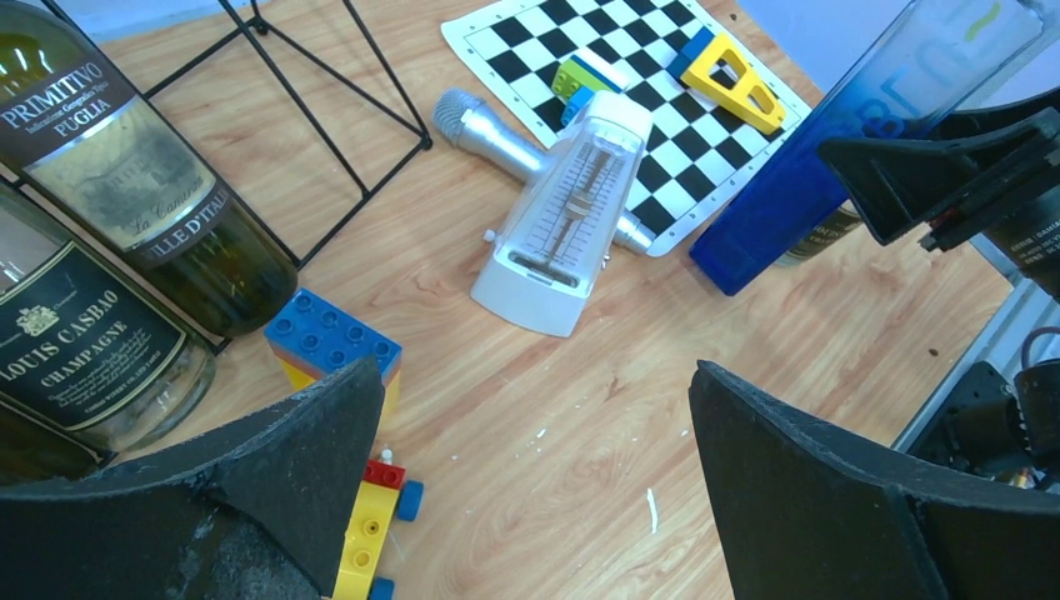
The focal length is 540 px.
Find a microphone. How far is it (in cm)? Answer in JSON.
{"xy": [469, 124], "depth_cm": 48.1}
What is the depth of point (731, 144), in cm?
61.0
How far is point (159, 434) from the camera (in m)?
0.321
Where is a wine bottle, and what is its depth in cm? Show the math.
Location: (90, 143)
Opposite edges: (78, 220), (168, 125)
Size in pixels = sqrt((168 - 78)^2 + (220 - 125)^2) = 131 px
True size ≈ 7.0 cm
Depth = focal length * true size / size in pixels = 540 * 7.0 / 131 = 28.9 cm
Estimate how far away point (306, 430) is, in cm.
10.0
